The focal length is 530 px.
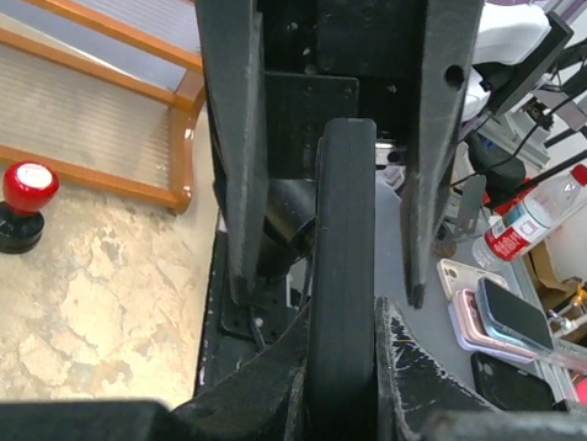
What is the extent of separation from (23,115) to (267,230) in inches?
10.49

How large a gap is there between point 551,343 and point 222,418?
774 mm

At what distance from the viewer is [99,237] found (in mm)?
524

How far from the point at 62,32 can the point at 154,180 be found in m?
0.225

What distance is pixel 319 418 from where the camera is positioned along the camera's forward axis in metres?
0.092

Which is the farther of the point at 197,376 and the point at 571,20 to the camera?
the point at 571,20

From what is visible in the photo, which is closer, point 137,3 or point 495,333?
point 137,3

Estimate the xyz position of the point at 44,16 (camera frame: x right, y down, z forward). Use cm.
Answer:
(-28.2, -23.6, 66.4)

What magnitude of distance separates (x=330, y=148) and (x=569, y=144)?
7.103ft

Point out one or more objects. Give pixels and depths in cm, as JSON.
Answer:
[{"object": "red-topped stamp", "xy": [23, 205], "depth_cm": 44.3}, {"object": "phone", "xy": [345, 238], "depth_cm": 10.4}]

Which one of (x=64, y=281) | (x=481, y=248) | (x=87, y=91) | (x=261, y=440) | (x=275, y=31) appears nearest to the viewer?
(x=261, y=440)

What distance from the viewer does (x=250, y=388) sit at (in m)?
0.087

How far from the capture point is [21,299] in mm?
449

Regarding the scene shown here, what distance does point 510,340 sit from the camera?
67.5cm

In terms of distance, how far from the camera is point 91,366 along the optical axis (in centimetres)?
44.0

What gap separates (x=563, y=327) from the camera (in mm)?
2054

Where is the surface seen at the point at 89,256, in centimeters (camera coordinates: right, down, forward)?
(-17.7, 3.2, 50.4)

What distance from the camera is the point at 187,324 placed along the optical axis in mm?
508
